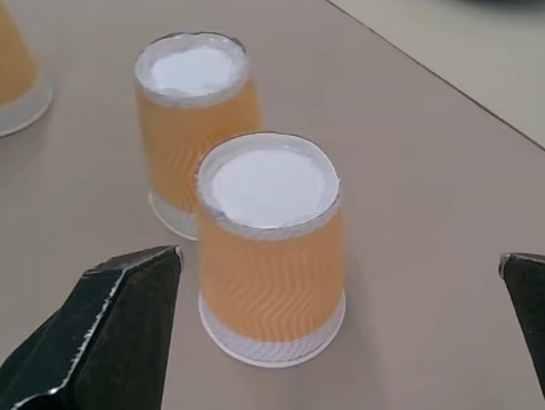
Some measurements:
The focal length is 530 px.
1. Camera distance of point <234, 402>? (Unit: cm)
Approx. 22.6 centimetres.
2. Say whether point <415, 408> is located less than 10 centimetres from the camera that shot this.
No.
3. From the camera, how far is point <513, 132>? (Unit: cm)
Approx. 35.4 centimetres.
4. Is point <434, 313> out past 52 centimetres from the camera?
No.
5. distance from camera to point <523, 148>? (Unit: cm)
Approx. 34.2 centimetres.
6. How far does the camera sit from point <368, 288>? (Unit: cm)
Approx. 26.5 centimetres.
